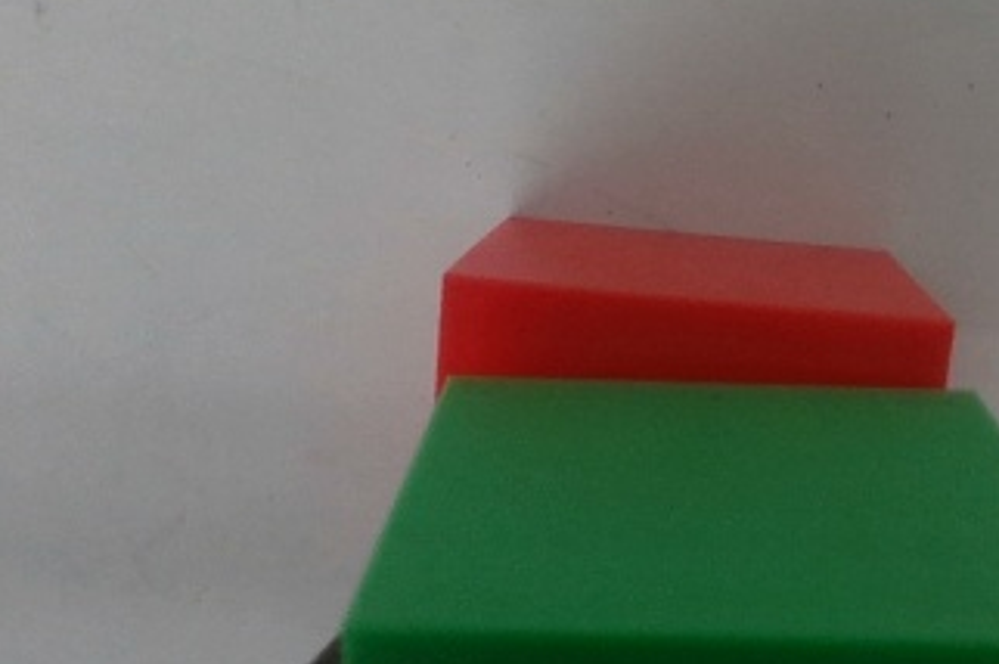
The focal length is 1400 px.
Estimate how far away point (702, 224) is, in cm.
18.0
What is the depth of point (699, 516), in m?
0.117
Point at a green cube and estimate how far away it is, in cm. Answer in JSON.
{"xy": [743, 650], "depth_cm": 9.5}
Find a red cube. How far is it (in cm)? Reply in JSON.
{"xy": [696, 314], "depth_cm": 15.6}
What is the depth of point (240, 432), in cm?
19.0
